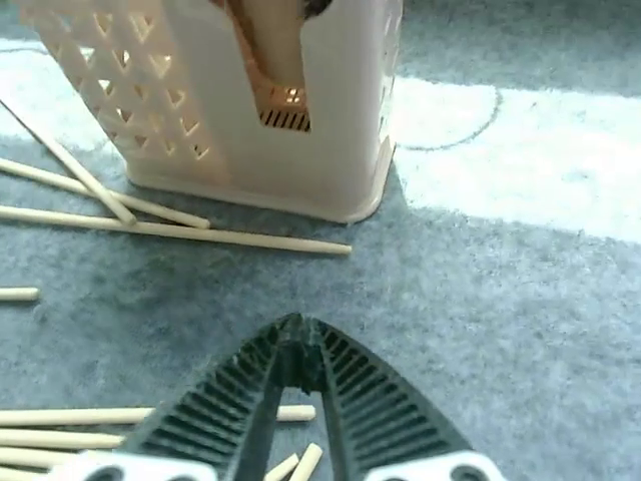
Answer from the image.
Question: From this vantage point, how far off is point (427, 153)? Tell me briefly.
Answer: Measured from the camera, point (427, 153) is 0.248m away.

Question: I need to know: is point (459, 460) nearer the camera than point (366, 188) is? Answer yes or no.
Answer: Yes

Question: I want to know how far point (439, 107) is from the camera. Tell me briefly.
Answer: The distance between the lens and point (439, 107) is 0.266m.

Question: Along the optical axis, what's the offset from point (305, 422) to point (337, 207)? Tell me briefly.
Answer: The front-to-back separation from point (305, 422) back to point (337, 207) is 0.044m.

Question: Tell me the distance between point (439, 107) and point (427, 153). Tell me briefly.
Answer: A string stretched from point (439, 107) to point (427, 153) would measure 0.037m.

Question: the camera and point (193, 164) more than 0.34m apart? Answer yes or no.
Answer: No

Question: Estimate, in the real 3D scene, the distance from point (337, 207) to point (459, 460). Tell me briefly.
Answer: The direct distance between point (337, 207) and point (459, 460) works out to 0.158m.

